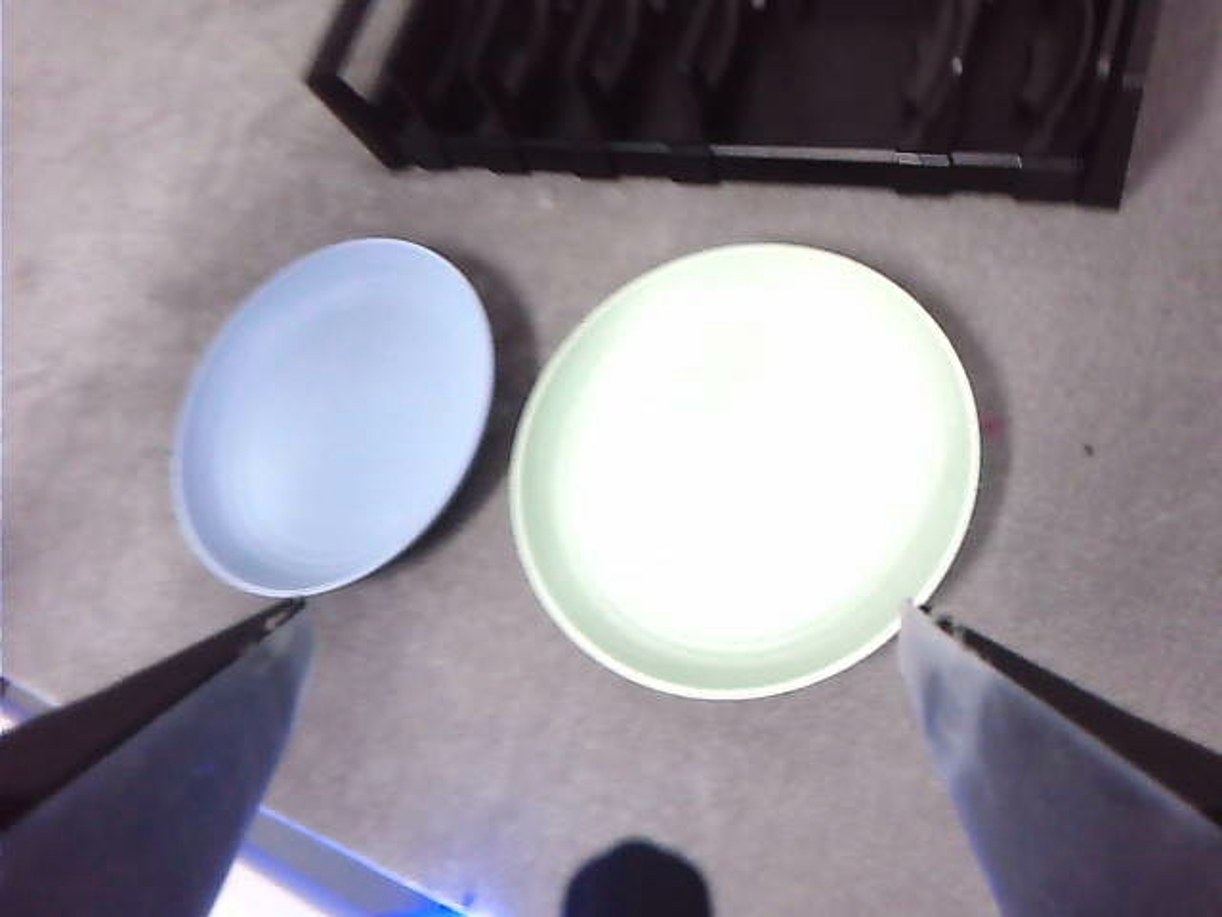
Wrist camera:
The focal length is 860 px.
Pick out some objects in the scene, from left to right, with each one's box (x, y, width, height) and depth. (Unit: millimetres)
- light blue plate: [174, 239, 321, 357], 481 mm
- black dish rack: [307, 0, 852, 206], 382 mm
- light green plate: [510, 245, 470, 454], 385 mm

